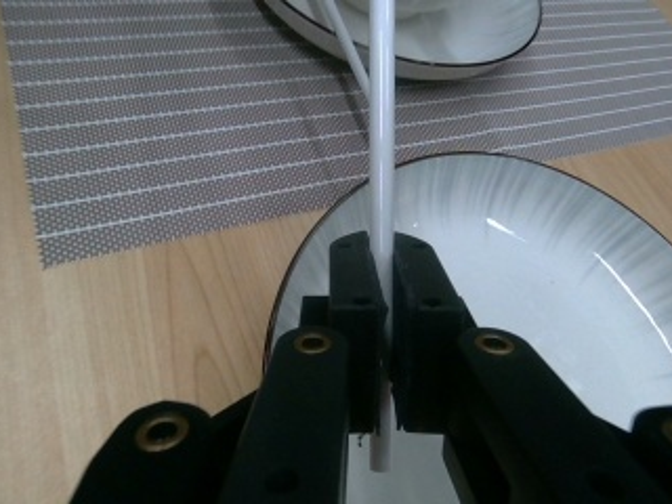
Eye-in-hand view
More than 0.1 metres between the camera and the striped placemat at pixel column 148, row 127?
yes

I'd like the distance from the camera to the shallow white dish at pixel column 473, row 49. Reply in plain English.
0.26 metres or so.

Which one is more in the foreground, the ribbed white plate at pixel column 559, row 261 or the chopstick at pixel column 381, row 158? Reply in plain English.
The chopstick, it seems.

Identify whichever of point column 425, row 223 and point column 78, row 402 lies farther from the camera. Reply in plain English.
Point column 425, row 223 is the more distant one.

Estimate the distance from the camera to point column 322, row 339. Reply in plain English.
Approximately 0.07 metres.

Next, the distance between the striped placemat at pixel column 148, row 127 and the ribbed white plate at pixel column 559, row 261. Reply in plain English.
I get 0.19 metres.

Where along the depth axis is point column 610, row 47, counting from the camera? Reply in plain English.
About 0.32 metres.

how about point column 463, row 139, is it farther than 0.3 metres from the camera
no

